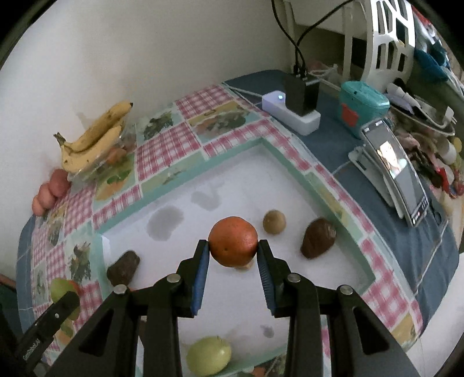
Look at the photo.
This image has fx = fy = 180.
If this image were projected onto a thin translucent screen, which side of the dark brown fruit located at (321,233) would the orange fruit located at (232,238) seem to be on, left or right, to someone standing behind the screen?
Right
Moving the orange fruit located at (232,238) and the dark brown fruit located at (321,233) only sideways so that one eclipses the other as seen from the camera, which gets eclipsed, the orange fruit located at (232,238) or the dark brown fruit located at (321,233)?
The dark brown fruit
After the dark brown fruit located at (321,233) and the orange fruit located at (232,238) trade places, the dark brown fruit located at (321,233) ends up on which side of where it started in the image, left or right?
Left
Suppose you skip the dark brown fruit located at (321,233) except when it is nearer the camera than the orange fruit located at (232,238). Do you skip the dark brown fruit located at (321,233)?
Yes
